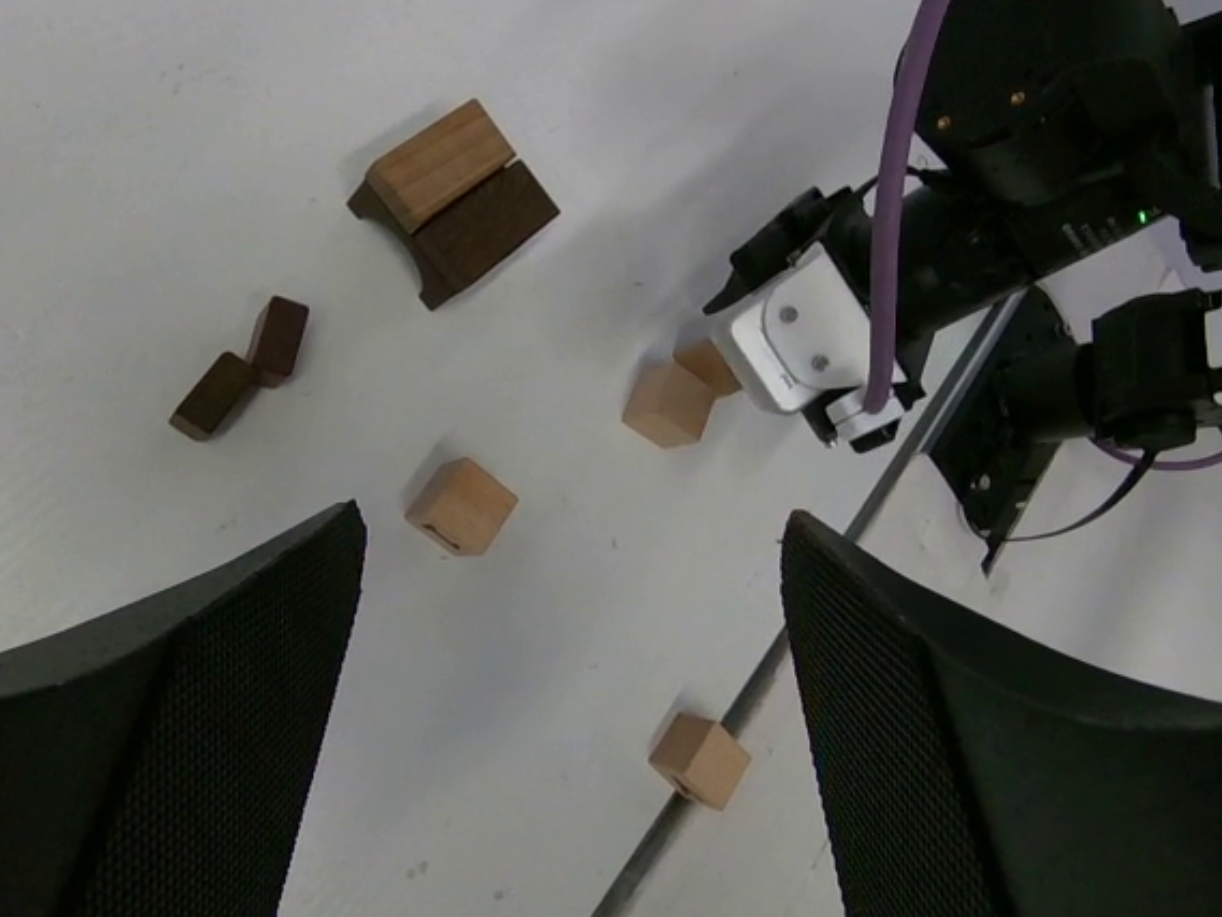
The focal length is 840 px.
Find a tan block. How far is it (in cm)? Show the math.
Pixel: (668, 411)
Endpoints: (635, 383), (703, 428)
Apparent span = √((703 - 635)² + (428 - 383)²) = 82 px
Physical span ≈ 4.2 cm
Distance = focal length × physical span / apparent span = 840 × 4.2 / 82 = 43.0 cm
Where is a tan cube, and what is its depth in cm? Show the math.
Pixel: (462, 507)
Endpoints: (430, 483), (497, 534)
Apparent span = √((497 - 430)² + (534 - 483)²) = 84 px
Physical span ≈ 3.5 cm
Distance = focal length × physical span / apparent span = 840 × 3.5 / 84 = 35.0 cm
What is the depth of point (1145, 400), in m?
0.485
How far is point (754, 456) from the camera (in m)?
0.471
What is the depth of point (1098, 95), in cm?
25.9
